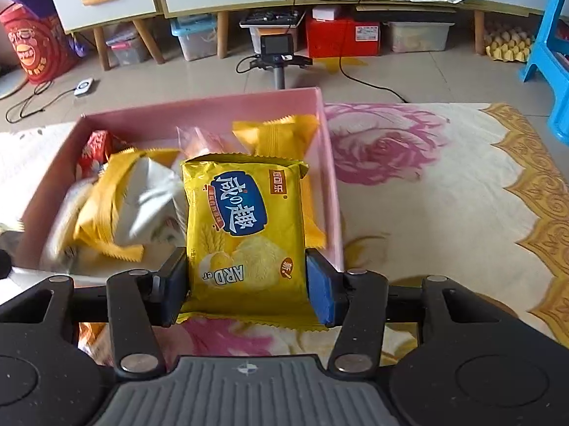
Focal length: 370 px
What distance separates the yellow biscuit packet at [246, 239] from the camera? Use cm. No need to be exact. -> 13
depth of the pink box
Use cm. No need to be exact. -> 36
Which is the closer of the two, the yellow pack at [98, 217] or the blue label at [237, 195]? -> blue label
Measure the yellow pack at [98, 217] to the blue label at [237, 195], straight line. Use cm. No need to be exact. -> 16
